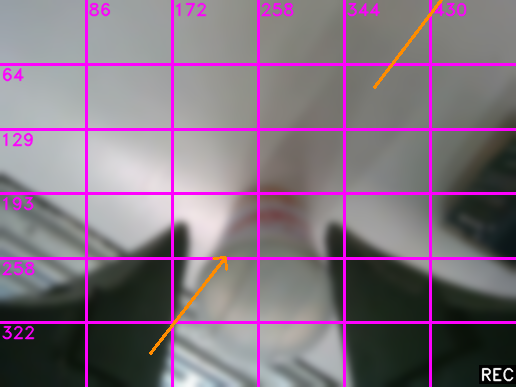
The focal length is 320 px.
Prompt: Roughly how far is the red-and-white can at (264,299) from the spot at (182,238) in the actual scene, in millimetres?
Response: 46 mm

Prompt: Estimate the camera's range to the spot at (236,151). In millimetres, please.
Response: 250 mm

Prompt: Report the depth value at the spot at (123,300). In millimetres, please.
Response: 80 mm

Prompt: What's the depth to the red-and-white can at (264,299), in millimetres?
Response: 143 mm

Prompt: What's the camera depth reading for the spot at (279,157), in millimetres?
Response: 250 mm

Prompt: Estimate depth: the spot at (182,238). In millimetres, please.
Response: 136 mm

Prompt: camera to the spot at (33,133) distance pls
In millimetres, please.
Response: 251 mm

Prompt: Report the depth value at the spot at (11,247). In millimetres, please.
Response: 273 mm

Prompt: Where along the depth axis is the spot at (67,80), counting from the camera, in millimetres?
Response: 242 mm

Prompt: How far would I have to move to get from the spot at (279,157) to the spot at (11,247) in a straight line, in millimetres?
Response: 246 mm

